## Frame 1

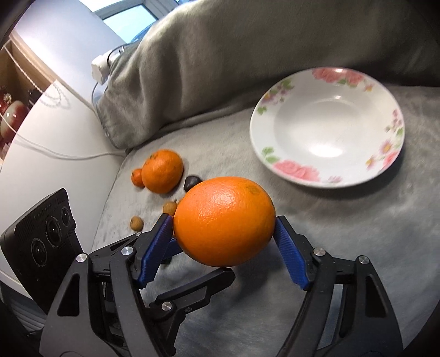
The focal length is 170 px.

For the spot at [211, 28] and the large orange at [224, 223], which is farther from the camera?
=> The spot at [211, 28].
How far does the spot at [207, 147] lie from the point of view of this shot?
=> ~0.269 m.
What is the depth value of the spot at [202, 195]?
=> ~0.099 m.
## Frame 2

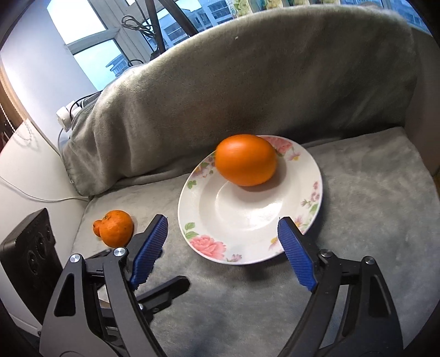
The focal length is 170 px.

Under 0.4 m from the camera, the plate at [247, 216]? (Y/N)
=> Y.
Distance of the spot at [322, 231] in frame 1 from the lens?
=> ~0.121 m.
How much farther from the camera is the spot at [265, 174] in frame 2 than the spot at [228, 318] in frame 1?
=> 0.079 m.
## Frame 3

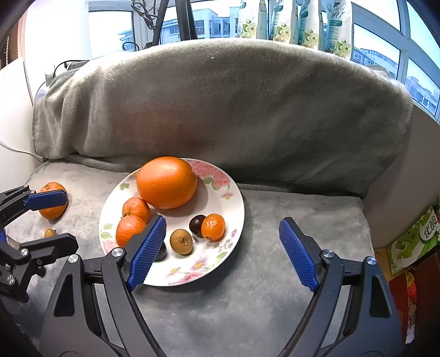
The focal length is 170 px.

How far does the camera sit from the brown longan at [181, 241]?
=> ~0.159 m.
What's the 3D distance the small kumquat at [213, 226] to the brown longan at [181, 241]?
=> ~0.038 m.
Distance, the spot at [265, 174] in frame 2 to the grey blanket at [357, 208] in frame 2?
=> ~0.119 m.
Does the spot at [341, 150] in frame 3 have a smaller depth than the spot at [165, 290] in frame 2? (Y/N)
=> N.
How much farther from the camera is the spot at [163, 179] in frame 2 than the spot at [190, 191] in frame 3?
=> 0.137 m.
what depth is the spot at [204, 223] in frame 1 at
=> ~0.089 m.
